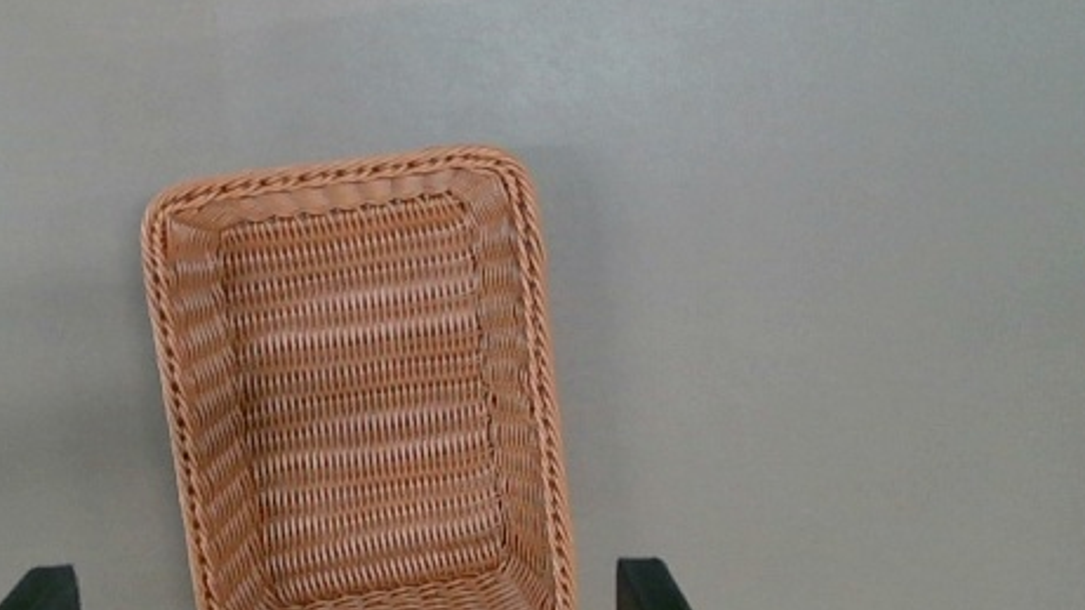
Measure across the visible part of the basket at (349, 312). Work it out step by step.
Actual size ≈ 24.2 cm
Edge pixels: (176, 445), (554, 397)
Apparent size = √((554 − 176)² + (445 − 397)²) = 381 px
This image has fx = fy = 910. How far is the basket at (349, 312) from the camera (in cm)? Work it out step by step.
Distance = focal length × actual size / apparent size = 910 × 24.2 / 381 = 57.8 cm
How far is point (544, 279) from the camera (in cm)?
56.3
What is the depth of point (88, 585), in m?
0.645
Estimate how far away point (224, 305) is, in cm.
62.2
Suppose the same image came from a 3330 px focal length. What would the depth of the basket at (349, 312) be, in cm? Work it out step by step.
Distance = focal length × actual size / apparent size = 3330 × 24.2 / 381 = 211.5 cm
